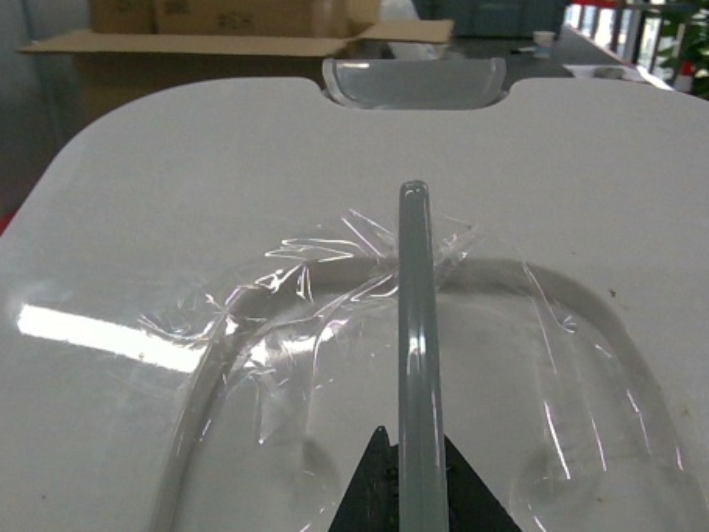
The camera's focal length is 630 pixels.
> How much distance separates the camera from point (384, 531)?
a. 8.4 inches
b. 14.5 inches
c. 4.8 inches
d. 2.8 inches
d
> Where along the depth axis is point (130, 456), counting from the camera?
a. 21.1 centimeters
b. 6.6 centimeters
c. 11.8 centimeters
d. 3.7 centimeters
c
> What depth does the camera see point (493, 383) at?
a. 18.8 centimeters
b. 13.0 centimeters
b
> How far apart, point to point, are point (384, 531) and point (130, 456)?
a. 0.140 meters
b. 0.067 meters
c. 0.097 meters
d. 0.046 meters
b
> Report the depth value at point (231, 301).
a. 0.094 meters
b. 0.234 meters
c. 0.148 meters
c
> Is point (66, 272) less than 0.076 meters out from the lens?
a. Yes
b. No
b
